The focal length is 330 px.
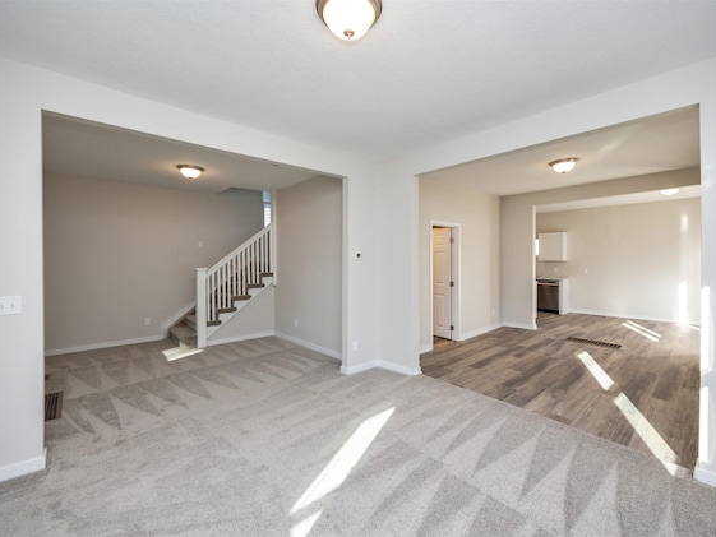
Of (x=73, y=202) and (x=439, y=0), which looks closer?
(x=439, y=0)

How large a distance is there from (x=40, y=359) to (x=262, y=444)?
1679 mm

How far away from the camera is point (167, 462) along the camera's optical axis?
2391 mm

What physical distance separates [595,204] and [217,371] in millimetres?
9028

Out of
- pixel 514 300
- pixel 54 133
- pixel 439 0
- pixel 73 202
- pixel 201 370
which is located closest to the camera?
pixel 439 0

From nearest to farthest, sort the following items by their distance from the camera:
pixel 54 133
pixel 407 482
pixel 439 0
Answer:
pixel 439 0 < pixel 407 482 < pixel 54 133

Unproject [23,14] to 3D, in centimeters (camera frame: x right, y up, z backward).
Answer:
(-187, 142, -186)

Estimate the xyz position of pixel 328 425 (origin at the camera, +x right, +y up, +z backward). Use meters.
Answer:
(-0.26, -1.38, -2.90)

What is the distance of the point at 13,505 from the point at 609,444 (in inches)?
160

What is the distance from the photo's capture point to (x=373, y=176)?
4524mm

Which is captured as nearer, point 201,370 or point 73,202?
point 201,370

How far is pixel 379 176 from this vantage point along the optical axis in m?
4.54

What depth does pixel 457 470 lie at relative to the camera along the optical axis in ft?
7.39

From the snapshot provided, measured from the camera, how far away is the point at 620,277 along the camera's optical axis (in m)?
8.03

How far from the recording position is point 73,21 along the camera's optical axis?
191 cm

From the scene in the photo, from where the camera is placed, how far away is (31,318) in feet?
7.55

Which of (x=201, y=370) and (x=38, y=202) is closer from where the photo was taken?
(x=38, y=202)

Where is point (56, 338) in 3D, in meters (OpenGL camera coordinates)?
(-4.70, -1.10, -5.19)

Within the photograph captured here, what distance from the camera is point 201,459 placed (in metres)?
2.42

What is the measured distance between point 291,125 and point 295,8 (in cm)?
159

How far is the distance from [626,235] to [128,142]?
10.1m

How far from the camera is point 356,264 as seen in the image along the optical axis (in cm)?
437

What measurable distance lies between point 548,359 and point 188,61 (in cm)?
544
